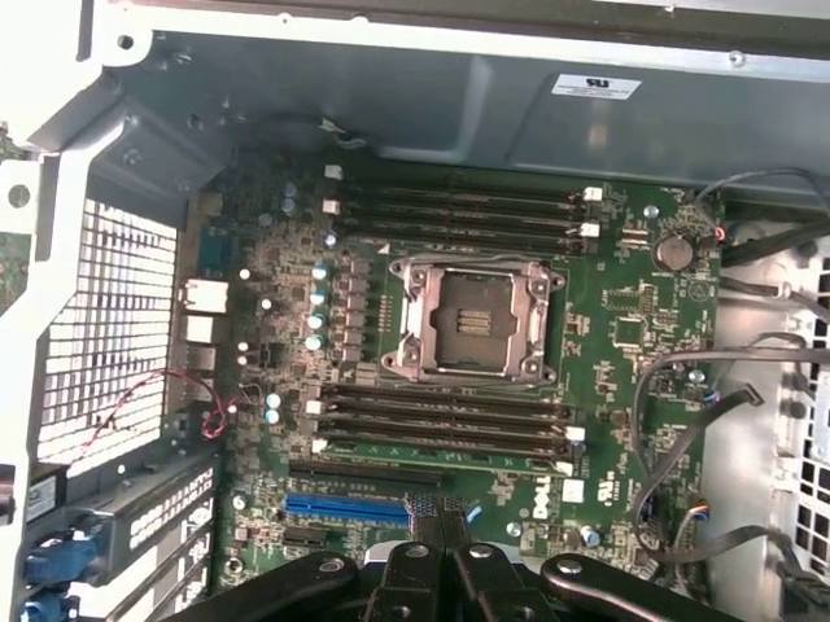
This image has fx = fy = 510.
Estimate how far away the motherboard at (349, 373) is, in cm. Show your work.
Actual size ≈ 25.8 cm
Endpoints: (196, 368), (633, 385)
Size in pixels = √((633 - 196)² + (385 - 368)²) = 437 px
Depth = focal length · actual size / size in pixels = 510 · 25.8 / 437 = 30.1 cm
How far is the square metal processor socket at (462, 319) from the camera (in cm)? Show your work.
Actual size ≈ 8.5 cm
Endpoints: (403, 317), (547, 324)
Size in pixels = √((547 - 403)² + (324 - 317)²) = 144 px
Depth = focal length · actual size / size in pixels = 510 · 8.5 / 144 = 30.1 cm
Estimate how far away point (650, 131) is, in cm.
23.4
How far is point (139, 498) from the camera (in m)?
0.222
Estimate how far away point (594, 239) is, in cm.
29.5
